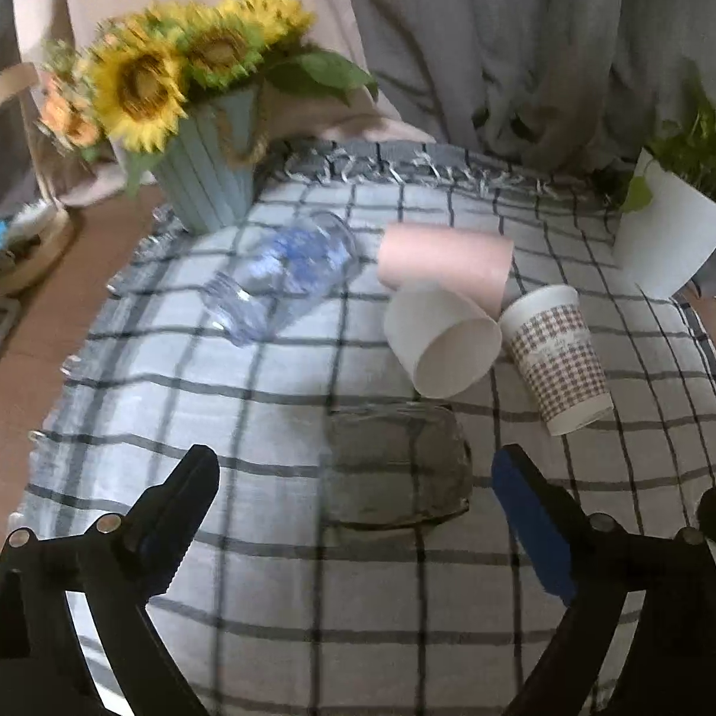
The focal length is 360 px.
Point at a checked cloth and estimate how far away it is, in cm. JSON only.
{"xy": [278, 615], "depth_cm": 16.4}
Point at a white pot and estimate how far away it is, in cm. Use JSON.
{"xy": [656, 262], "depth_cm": 30.4}
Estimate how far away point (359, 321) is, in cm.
29.7
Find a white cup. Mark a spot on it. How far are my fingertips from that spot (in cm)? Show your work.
Where the fingertips would meet: pixel (354, 442), depth: about 13.1 cm
White cup: pixel (439, 334), depth: about 20.6 cm
Ahead = object depth - fingertip depth = 20.6 - 13.1 = 7.5 cm
Right of the fingertips: about 4.9 cm
Down from the fingertips: about -4.2 cm
Distance = sqrt(ahead^2 + right^2 + down^2) = sqrt(7.5^2 + 4.9^2 + (-4.2)^2) = 9.9 cm
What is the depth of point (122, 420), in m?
0.235
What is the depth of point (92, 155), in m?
0.218
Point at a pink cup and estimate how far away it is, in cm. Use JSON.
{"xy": [465, 262], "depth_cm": 25.6}
